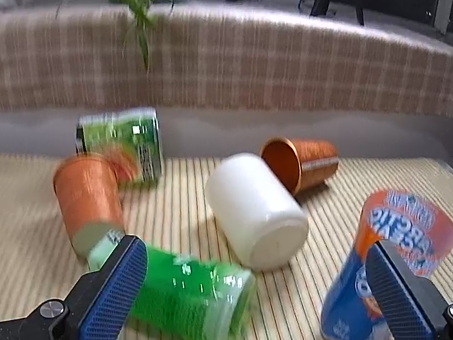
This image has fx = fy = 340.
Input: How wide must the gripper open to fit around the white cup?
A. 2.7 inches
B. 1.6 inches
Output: A
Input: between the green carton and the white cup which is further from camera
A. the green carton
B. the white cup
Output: A
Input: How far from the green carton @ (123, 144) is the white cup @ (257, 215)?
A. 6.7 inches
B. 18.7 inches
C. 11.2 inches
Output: A
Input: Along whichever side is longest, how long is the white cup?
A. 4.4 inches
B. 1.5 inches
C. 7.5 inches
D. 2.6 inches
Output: A
